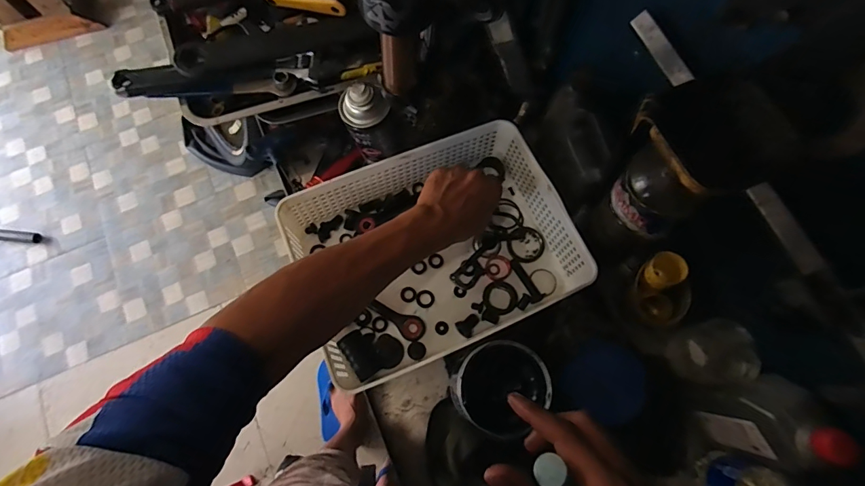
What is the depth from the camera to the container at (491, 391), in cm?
51.3
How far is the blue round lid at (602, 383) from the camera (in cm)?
54.9
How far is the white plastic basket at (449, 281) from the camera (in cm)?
55.6
